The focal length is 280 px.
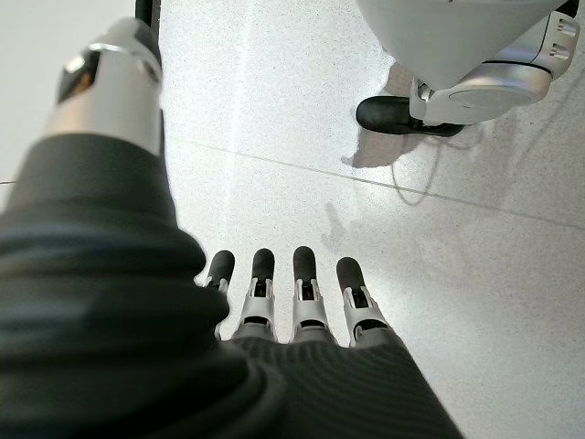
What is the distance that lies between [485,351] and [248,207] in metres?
0.599

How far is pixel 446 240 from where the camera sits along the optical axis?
605 millimetres

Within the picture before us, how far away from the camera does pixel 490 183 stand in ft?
1.919

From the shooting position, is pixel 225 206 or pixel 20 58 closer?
pixel 20 58

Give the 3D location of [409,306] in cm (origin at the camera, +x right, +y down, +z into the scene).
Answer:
(29.9, 22.6, 64.4)

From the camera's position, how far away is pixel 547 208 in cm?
57.3

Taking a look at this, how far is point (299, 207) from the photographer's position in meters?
0.671

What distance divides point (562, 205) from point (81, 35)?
96.5 centimetres

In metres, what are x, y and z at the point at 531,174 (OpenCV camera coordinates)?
(0.496, -0.056, 0.571)

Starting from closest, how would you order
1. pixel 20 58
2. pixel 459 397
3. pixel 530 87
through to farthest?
pixel 530 87, pixel 20 58, pixel 459 397

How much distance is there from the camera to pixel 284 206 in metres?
0.680

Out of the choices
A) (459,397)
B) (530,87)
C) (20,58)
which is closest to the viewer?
(530,87)

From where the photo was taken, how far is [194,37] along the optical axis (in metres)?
0.697

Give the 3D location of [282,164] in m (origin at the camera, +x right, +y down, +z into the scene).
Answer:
(0.023, -0.092, 0.670)

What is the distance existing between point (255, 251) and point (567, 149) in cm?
65.0

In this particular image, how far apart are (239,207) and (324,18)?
1.454ft

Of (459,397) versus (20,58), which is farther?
(459,397)

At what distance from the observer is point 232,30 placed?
2.186ft

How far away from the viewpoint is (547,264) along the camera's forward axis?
1.923 feet

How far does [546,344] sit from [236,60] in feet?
2.922

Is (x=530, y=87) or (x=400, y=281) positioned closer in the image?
(x=530, y=87)

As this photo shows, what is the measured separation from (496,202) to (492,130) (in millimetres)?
142

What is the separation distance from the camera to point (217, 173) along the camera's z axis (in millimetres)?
724
